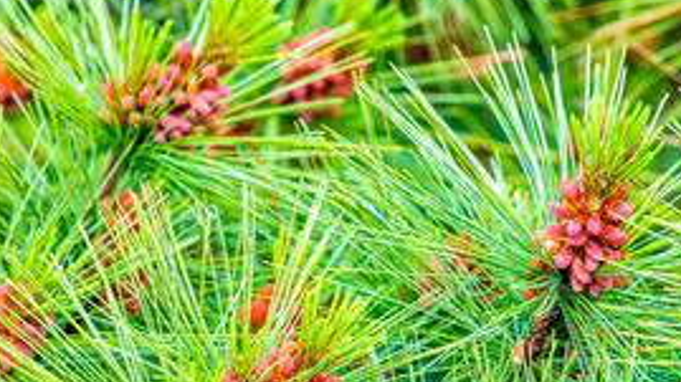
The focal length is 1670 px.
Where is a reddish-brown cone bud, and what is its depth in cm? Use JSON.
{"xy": [170, 97], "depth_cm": 45.3}
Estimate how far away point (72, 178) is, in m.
0.46
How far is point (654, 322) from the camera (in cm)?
42.0
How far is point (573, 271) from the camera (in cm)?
40.9
